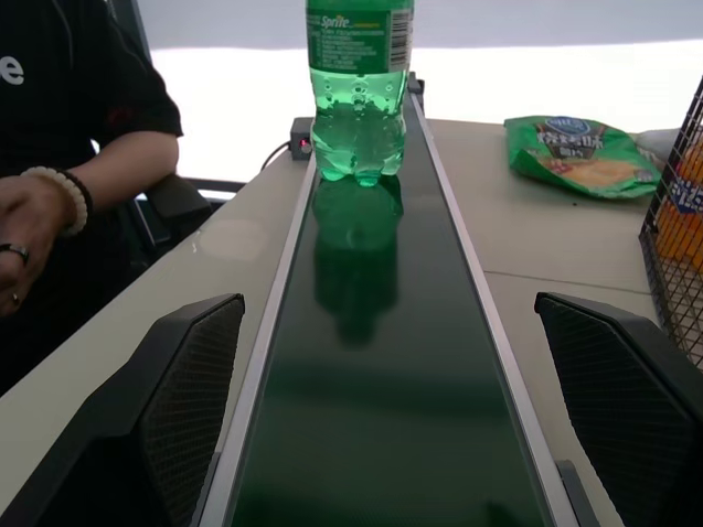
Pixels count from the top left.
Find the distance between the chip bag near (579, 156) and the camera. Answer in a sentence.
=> It's roughly 460 millimetres from the lens.
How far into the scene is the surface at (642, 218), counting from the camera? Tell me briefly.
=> About 381 millimetres.
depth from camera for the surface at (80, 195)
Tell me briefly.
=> Roughly 480 millimetres from the viewpoint.
